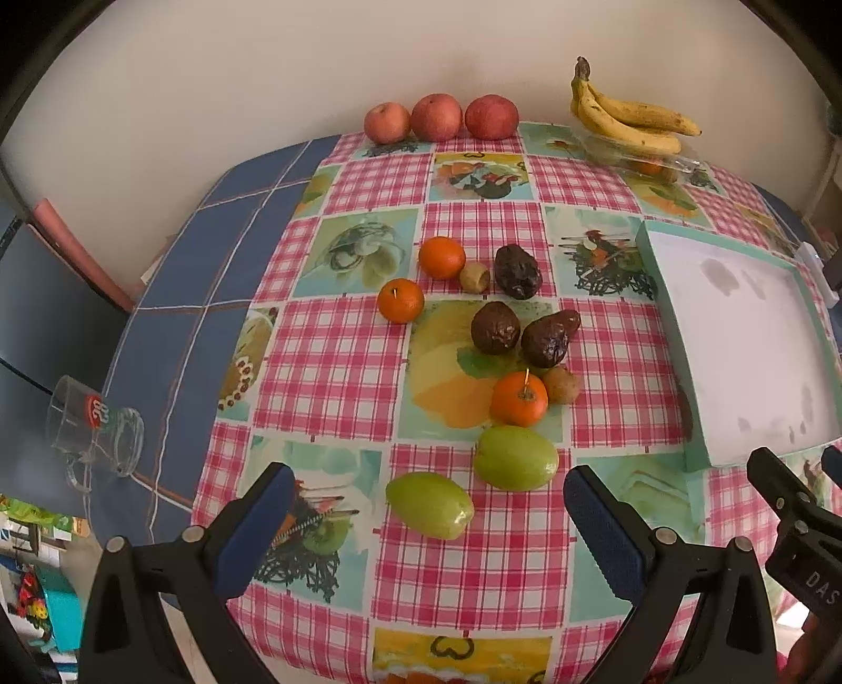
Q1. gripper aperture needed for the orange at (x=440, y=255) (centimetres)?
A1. around 3.8 centimetres

